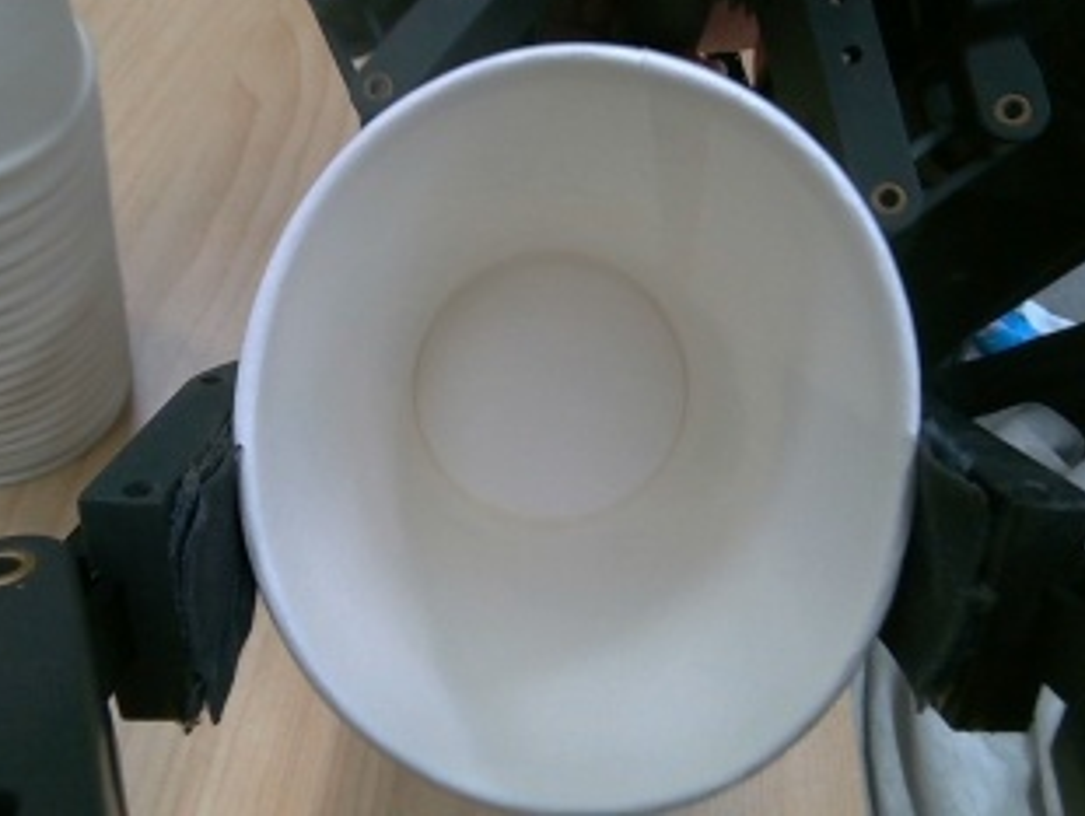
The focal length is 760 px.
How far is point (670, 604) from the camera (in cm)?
10.3
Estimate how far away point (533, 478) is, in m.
0.149
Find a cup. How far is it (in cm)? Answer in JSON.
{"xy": [575, 411], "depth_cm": 14.3}
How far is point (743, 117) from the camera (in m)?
0.082
